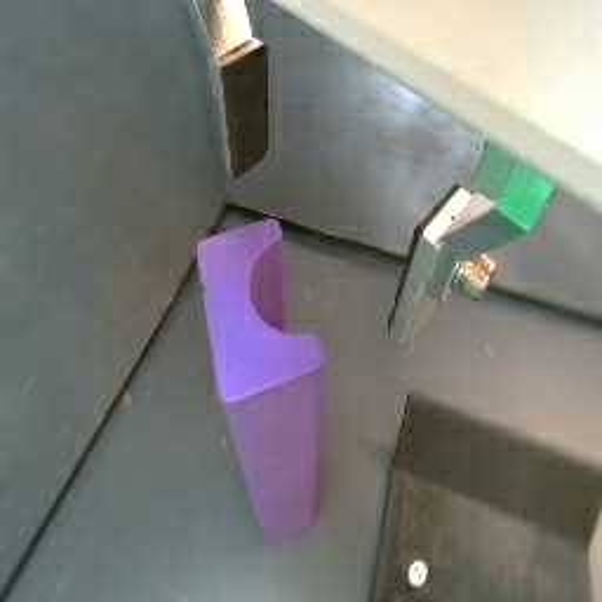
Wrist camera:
The distance from the camera to the point at column 506, row 473 is 22.9 centimeters.
The point at column 262, row 400 is at a depth of 12.3 centimeters.
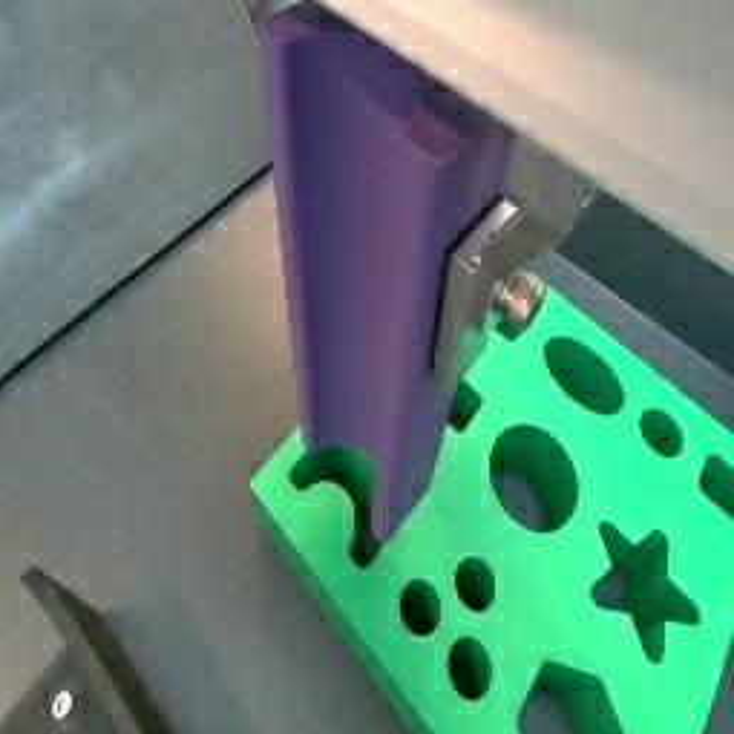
The distance from the camera to the point at column 418, row 695 is 21.5 centimeters.
The point at column 41, row 165 is at a depth of 34.6 centimeters.
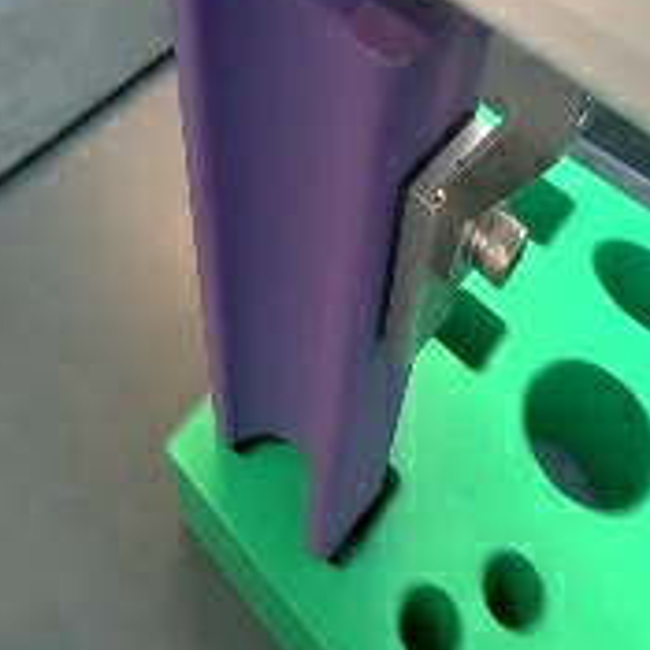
The distance from the camera to the point at column 633, row 183 is 37.7 centimeters.
The point at column 53, row 313 is at a depth of 30.4 centimeters.
